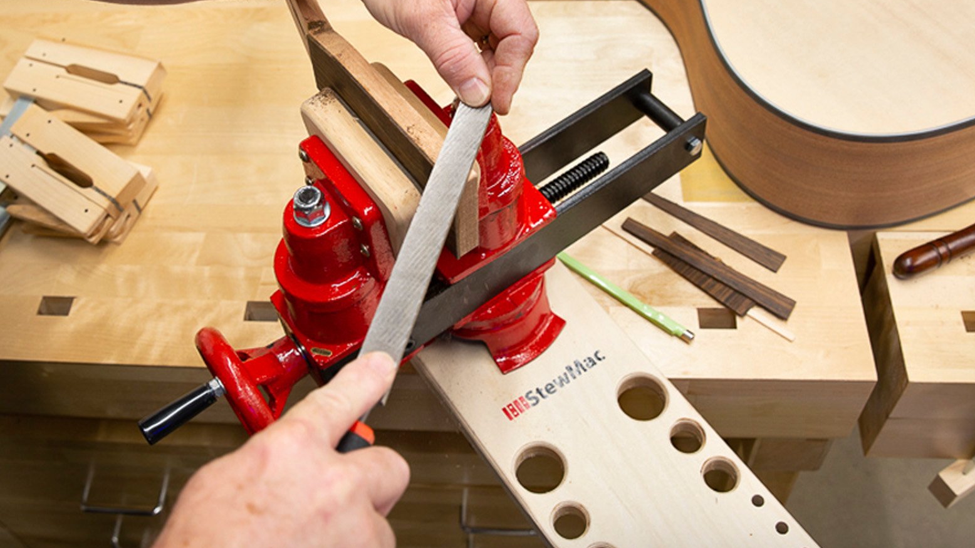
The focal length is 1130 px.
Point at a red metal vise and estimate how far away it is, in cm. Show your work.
Pixel: (461, 287)
Edges: (138, 426), (702, 119)
Size in the image = √((702 - 138)² + (426 - 119)²) = 642 px
True size ≈ 43.7 cm
Distance = focal length · true size / size in the image = 1130 · 43.7 / 642 = 76.9 cm
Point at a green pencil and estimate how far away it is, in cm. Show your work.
Pixel: (627, 299)
Edges: (558, 254), (692, 340)
Size in the image = √((692 - 558)² + (340 - 254)²) = 159 px
True size ≈ 12.6 cm
Distance = focal length · true size / size in the image = 1130 · 12.6 / 159 = 89.5 cm
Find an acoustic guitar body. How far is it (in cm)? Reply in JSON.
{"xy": [858, 10], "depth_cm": 99.9}
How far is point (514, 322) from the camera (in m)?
0.811
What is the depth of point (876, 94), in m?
0.925
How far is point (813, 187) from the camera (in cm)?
93.7
